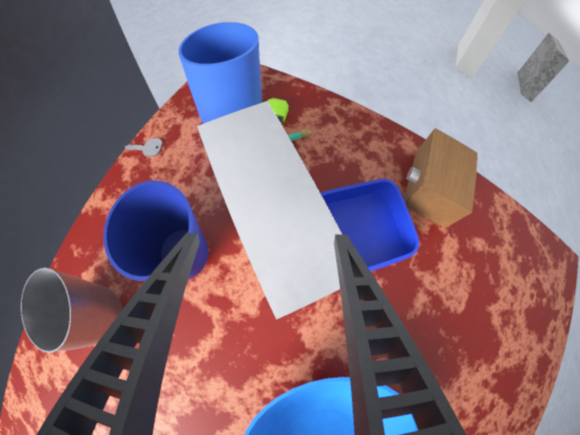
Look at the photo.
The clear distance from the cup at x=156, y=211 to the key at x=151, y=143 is 0.098 m.
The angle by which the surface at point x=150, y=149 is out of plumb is 89°.
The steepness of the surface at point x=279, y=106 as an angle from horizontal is 3°.
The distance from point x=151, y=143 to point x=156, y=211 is 0.123 m.
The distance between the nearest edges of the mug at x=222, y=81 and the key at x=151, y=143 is 0.055 m.
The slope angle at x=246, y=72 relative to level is 90°.
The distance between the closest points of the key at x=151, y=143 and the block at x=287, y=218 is 0.102 m.
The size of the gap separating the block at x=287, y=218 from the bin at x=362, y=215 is 0.007 m.
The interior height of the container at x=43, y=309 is 0.080 m.
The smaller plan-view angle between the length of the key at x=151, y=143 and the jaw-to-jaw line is 5°.
